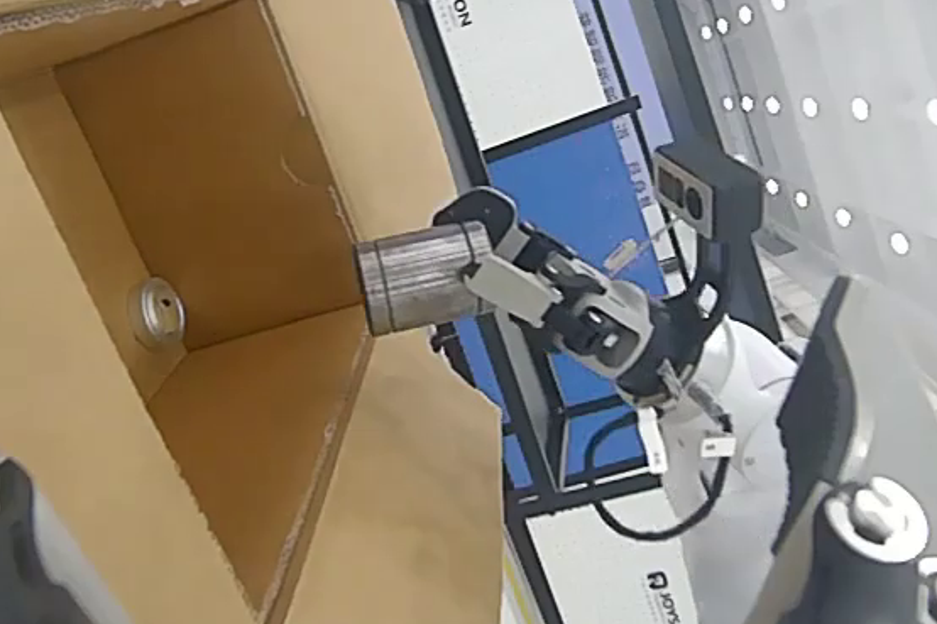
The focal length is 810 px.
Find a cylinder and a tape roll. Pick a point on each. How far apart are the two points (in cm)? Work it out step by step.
Cylinder: at (403, 276), depth ≈ 41.5 cm
Tape roll: at (156, 315), depth ≈ 55.0 cm
Offset across the image ≈ 17.7 cm
Depth offset = 55.0 − 41.5 = 13.5 cm
Distance = √(offset across the image² + depth offset²) = √(17.7² + 13.5²) = 22.3 cm
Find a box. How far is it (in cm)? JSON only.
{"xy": [85, 197], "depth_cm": 52.6}
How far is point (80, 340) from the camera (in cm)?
25.1
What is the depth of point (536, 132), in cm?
324.7
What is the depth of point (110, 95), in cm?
53.8
